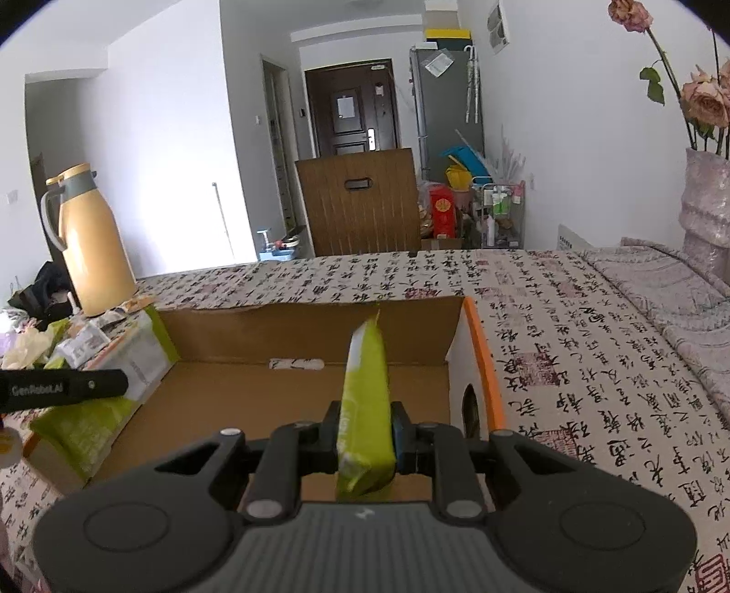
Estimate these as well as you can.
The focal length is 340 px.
Input: does the camera sit more than 500 mm from point (332, 353)
A: No
B: Yes
Output: A
Input: Point (600, 534) or point (461, 62): which one is farther away from the camera?
A: point (461, 62)
B: point (600, 534)
Output: A
Input: Next, the distance between point (461, 62) and point (600, 534).
A: 3086 mm
B: 1902 mm
Output: A
